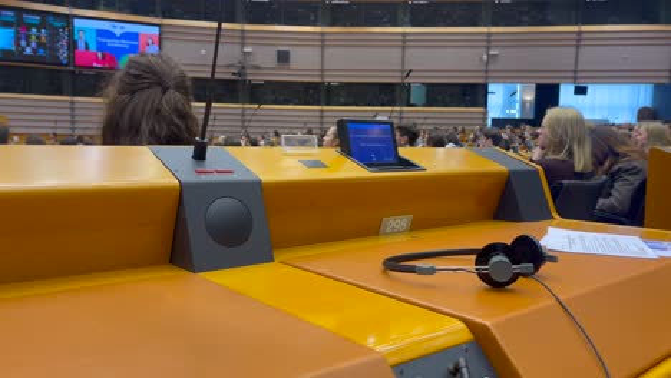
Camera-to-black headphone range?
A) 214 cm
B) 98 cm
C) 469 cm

B)

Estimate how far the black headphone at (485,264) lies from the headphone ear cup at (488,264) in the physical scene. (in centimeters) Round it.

1 cm.

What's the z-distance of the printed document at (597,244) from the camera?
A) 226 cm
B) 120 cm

B)

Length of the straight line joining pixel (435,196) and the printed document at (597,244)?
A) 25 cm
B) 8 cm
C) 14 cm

A)

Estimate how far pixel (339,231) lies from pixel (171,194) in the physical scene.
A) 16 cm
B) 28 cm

B)

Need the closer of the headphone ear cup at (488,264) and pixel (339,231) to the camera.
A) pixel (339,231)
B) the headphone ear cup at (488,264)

B)

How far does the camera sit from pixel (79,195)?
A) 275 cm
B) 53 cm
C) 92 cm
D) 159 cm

C)

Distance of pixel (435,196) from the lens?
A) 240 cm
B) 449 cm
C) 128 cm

C)

